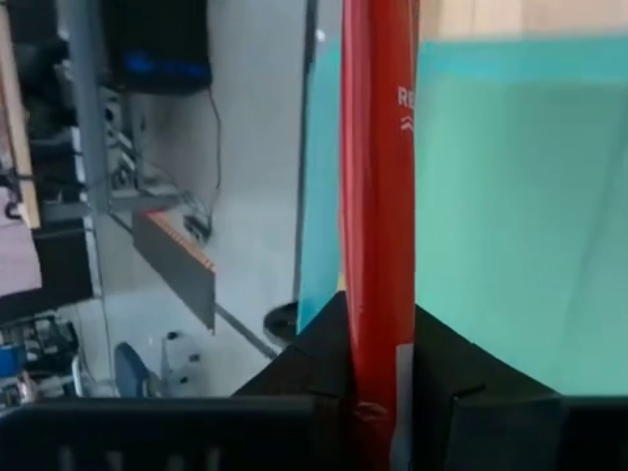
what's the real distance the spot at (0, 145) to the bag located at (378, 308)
2.610 m
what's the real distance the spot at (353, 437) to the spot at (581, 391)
0.173 m
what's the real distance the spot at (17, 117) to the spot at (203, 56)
0.910 m
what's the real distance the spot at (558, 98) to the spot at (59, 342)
6.504 m
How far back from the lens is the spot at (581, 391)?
0.188 m
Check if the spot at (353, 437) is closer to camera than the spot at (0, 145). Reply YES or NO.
YES
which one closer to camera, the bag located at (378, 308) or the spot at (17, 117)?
the bag located at (378, 308)
